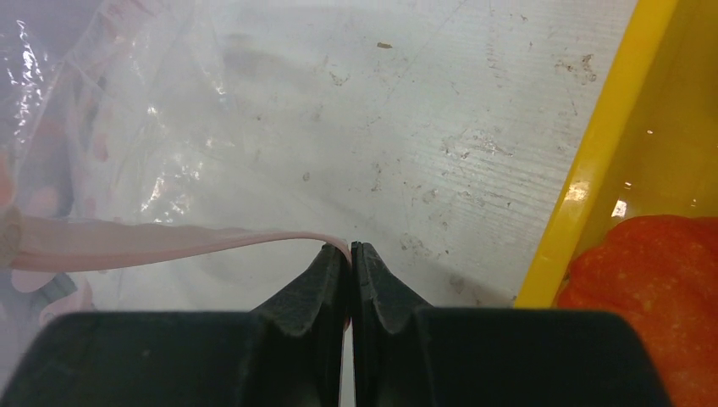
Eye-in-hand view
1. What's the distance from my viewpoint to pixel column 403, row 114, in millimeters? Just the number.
244
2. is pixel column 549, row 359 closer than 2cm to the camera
no
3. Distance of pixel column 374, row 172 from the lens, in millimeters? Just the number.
251
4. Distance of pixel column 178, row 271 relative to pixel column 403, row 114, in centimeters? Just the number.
26.0
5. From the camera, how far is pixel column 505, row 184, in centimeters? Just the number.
20.7
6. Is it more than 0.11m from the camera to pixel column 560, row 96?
yes
